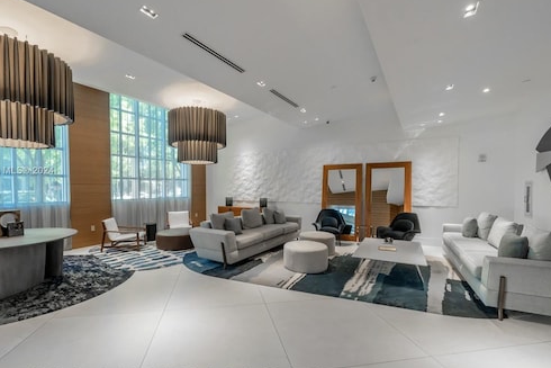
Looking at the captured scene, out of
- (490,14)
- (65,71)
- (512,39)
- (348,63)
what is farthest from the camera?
(348,63)

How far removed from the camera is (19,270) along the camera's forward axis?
346 cm

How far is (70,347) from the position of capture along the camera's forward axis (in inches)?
92.3

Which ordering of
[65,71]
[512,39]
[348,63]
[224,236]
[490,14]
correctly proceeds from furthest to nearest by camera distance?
[224,236], [348,63], [65,71], [512,39], [490,14]

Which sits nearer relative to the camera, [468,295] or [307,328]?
[307,328]

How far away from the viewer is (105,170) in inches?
250

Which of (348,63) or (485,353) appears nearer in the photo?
(485,353)

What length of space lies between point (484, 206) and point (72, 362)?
7326 mm

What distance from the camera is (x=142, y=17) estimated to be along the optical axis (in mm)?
2400

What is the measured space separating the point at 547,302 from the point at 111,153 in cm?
801

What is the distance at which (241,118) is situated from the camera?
841 centimetres

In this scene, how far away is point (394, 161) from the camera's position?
679 centimetres

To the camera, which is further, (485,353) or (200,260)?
(200,260)

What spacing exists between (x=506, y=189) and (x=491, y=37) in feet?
14.8

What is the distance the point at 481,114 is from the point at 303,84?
13.5 feet

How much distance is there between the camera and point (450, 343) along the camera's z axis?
8.10ft

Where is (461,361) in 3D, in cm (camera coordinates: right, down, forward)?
(148, 140, 222)

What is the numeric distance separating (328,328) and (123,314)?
7.20 feet

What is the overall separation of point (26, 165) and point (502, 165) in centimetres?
970

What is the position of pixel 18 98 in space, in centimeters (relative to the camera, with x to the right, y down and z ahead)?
(-261, -88, 259)

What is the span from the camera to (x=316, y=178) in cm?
765

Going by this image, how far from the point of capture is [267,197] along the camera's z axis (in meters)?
8.35

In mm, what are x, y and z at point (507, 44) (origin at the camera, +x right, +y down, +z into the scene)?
(2344, -1421, 2668)
